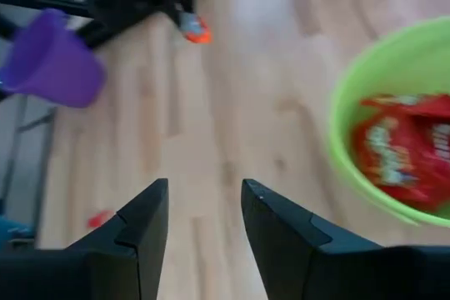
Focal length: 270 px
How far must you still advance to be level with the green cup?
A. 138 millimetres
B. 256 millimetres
A.
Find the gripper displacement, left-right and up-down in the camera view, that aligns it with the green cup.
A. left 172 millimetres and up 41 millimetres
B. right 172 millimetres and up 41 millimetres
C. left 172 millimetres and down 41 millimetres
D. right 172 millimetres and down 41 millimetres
B.
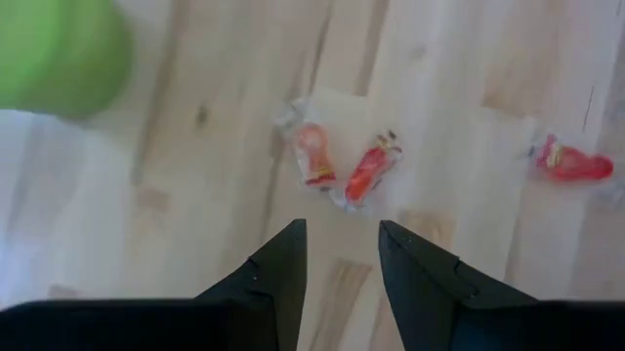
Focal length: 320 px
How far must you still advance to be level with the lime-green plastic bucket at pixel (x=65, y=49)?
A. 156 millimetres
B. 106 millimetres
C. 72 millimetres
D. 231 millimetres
B.
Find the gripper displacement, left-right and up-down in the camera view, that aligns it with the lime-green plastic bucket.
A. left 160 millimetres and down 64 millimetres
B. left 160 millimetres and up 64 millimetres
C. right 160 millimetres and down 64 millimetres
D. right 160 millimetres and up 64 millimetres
B.
